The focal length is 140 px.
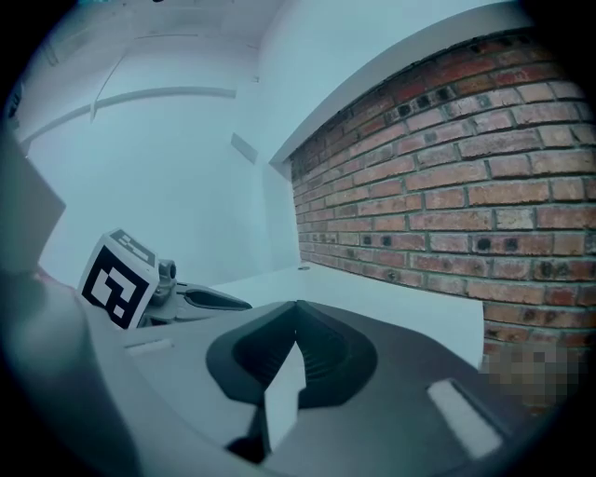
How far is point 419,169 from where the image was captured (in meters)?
0.300

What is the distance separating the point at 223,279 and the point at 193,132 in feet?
3.214

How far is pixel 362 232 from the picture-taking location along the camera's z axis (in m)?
0.502

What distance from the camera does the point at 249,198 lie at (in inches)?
34.24

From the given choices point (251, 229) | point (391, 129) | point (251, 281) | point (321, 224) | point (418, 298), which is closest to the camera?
point (418, 298)

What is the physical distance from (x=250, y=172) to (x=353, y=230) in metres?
0.753

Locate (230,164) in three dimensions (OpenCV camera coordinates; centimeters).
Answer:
(-44.4, -47.0, 80.7)

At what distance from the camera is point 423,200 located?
309 mm

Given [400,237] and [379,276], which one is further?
[379,276]

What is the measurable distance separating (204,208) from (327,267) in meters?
0.776

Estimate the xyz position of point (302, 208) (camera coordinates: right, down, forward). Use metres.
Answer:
(0.021, -0.169, 0.824)

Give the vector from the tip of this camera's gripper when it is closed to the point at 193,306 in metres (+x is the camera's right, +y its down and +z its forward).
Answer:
(-0.110, 0.024, 0.019)

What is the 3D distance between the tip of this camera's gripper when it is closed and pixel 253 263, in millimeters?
827

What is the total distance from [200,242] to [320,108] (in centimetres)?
88.5

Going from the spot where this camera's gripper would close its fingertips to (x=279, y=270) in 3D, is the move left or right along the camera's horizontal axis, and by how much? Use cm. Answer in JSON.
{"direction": "left", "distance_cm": 9.4}

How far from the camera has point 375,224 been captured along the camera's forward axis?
453 mm

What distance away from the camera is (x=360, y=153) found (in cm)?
44.9

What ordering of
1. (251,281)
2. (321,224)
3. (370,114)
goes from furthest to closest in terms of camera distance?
(321,224) > (251,281) > (370,114)

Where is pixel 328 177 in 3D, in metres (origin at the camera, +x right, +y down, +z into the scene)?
(0.135, -0.271, 0.609)

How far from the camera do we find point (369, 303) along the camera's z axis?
34.7 cm

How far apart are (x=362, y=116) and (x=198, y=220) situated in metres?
0.945

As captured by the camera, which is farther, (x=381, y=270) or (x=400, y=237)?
(x=381, y=270)

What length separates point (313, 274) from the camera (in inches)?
24.92

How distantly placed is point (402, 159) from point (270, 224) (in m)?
0.708

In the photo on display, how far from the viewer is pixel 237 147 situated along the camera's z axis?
81.5 cm

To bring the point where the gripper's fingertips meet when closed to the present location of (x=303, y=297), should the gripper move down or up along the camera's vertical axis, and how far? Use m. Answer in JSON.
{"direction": "down", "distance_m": 0.145}

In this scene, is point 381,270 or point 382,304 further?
point 381,270
